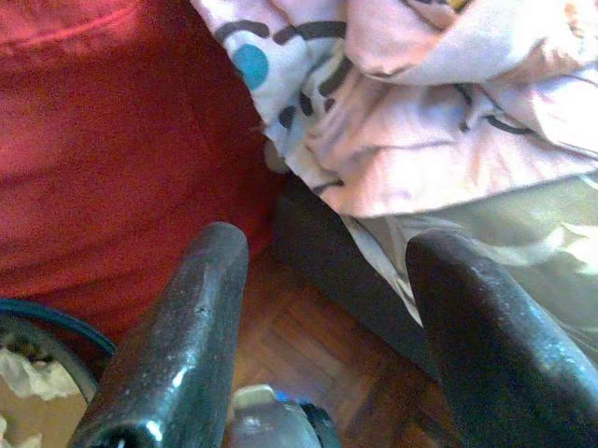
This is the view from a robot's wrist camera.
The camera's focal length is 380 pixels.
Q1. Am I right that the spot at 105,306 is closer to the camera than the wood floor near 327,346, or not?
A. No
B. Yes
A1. B. Yes

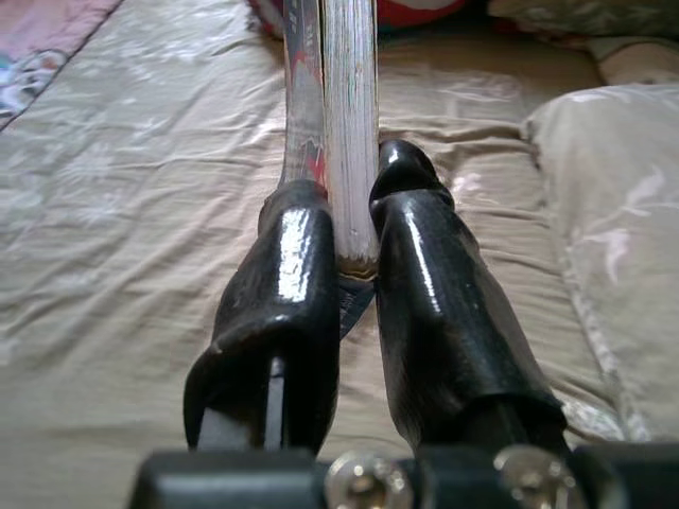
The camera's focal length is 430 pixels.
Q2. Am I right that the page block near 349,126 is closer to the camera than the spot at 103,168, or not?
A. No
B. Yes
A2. B. Yes

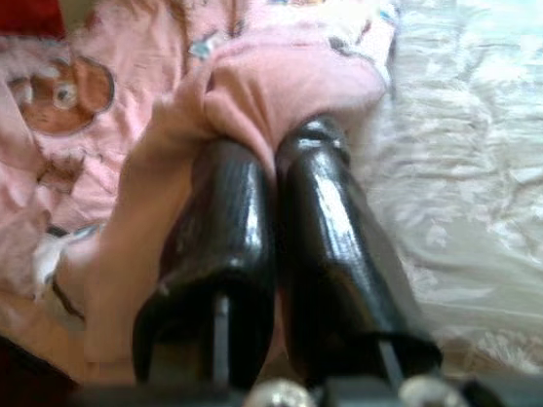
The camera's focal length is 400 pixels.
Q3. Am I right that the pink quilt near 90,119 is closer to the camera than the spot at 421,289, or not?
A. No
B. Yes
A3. A. No

